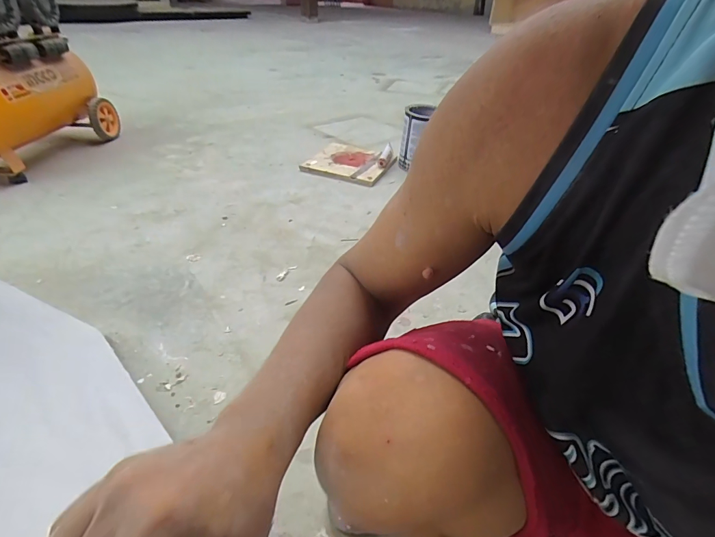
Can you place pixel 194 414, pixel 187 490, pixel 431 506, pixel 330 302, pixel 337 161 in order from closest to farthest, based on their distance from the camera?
pixel 187 490 → pixel 431 506 → pixel 330 302 → pixel 194 414 → pixel 337 161

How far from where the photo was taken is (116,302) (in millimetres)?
820

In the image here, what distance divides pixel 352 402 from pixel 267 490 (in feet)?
0.280

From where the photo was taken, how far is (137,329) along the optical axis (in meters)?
0.764

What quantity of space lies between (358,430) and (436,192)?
17.1 centimetres

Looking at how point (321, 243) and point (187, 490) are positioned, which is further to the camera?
point (321, 243)

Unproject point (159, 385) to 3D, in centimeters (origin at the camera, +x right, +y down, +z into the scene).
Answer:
(-34.5, 20.3, 66.5)

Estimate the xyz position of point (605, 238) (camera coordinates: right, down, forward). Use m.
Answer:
(0.130, -0.016, 0.199)

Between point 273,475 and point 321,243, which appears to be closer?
point 273,475

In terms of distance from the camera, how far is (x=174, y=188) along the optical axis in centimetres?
123.2

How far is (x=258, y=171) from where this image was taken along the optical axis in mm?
1383

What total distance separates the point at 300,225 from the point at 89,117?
1.046 m

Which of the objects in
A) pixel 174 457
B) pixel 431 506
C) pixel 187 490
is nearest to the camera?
pixel 187 490

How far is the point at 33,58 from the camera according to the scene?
3.968 feet

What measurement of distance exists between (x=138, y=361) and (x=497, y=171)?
71.4 cm

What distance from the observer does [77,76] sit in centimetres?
138.1

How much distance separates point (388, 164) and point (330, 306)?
51.10 inches

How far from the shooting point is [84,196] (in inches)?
45.56

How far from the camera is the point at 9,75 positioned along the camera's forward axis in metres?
1.116

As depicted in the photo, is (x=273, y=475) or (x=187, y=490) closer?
(x=187, y=490)

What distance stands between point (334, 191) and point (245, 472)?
3.838 feet

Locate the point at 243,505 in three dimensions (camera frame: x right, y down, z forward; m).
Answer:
(-0.054, 0.112, 0.181)

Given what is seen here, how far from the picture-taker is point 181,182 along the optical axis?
1269 millimetres
